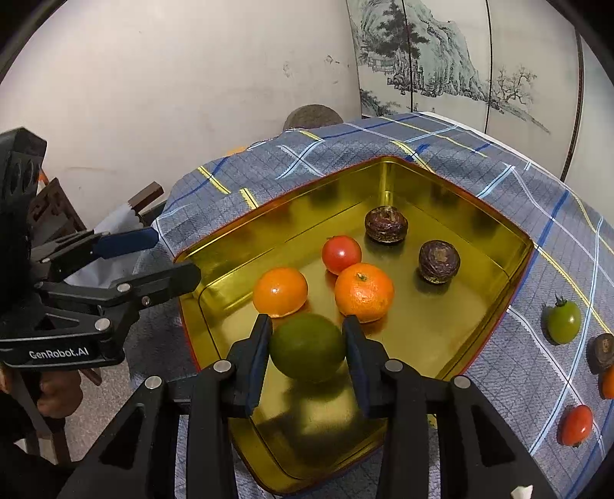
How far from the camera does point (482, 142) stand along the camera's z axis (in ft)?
1.166

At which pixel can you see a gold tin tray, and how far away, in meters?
(499, 246), 0.155 meters

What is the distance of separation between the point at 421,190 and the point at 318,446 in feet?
0.771

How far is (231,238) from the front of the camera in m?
0.185

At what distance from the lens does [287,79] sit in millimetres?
1221

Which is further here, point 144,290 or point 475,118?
point 475,118

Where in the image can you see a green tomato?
(563, 322)

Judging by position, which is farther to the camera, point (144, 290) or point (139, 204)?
point (139, 204)

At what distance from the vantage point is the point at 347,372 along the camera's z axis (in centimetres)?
13.8

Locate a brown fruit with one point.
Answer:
[603,351]

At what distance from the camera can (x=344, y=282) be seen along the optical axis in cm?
15.0

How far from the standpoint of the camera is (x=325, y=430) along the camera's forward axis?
0.115 m

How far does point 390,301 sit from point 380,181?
0.493 feet

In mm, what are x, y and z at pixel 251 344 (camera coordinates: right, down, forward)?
(-22, 33, 89)

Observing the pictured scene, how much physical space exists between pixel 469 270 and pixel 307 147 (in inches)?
9.97

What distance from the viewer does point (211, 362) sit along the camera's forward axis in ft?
0.417

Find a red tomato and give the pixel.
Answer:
(575, 424)

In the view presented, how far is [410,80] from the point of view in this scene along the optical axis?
95.0 centimetres

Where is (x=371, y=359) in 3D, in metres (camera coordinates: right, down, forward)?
(0.024, 0.036, 0.078)

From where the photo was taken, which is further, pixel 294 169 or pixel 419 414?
pixel 294 169

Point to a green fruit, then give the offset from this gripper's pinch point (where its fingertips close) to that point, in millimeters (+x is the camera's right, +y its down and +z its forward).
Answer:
[307, 346], offset (-1, -2, -39)

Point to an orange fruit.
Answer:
[608,381]

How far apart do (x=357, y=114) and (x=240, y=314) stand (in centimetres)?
184.7
